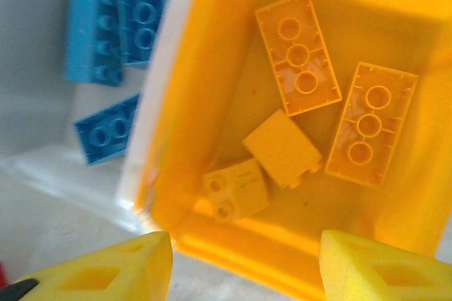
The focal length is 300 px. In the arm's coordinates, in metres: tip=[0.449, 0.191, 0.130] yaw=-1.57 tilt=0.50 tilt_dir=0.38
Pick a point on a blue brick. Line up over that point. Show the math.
Blue brick: pixel (93, 28)
Where the gripper would land: (276, 186)
Error right in the image: about -0.110 m
Error up in the image: about 0.104 m
Image right, in the arm's axes = (cos(yaw), sin(yaw)) = (cos(-1.57), sin(-1.57)) = (0.001, -1.000)
Image up, in the arm's axes = (-sin(yaw), cos(yaw)) = (1.000, 0.001)
Move = error right * image right + error up * image up = -0.110 * (0.001, -1.000) + 0.104 * (1.000, 0.001) = (0.104, 0.110) m
Target = tip + move = (0.449, 0.191) + (0.104, 0.110) = (0.553, 0.301) m
Length of the move = sqrt(0.104^2 + 0.110^2) = 0.151 m
Already lined up (within 0.02 m)? 0.151 >= 0.02, so no
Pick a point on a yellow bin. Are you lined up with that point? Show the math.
Yellow bin: pixel (406, 11)
Where the gripper would land: (276, 186)
Error right in the image: about 0.071 m
Error up in the image: about 0.096 m
Image right, in the arm's axes = (cos(yaw), sin(yaw)) = (cos(-1.57), sin(-1.57)) = (0.001, -1.000)
Image up, in the arm's axes = (-sin(yaw), cos(yaw)) = (1.000, 0.001)
Move = error right * image right + error up * image up = 0.071 * (0.001, -1.000) + 0.096 * (1.000, 0.001) = (0.096, -0.071) m
Target = tip + move = (0.449, 0.191) + (0.096, -0.071) = (0.545, 0.120) m
Length of the move = sqrt(0.096^2 + (-0.071)^2) = 0.119 m
Lined up (within 0.02 m)? 0.119 >= 0.02, so no
